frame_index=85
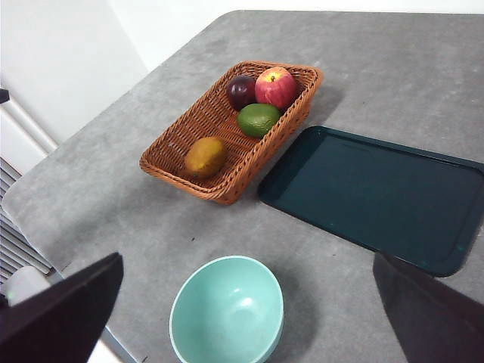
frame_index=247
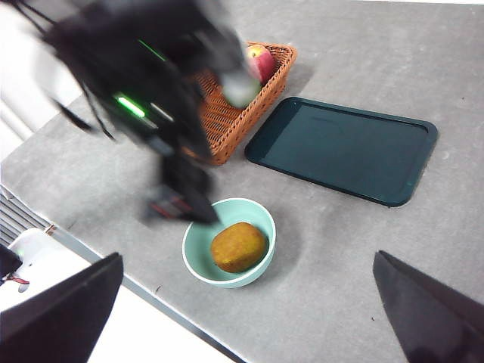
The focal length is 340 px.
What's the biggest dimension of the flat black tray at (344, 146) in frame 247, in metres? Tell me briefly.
close to 0.271 metres

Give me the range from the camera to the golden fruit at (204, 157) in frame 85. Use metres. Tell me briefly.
About 0.510 metres from the camera.

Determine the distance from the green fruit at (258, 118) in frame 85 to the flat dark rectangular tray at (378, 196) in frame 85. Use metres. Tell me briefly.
About 0.208 metres.

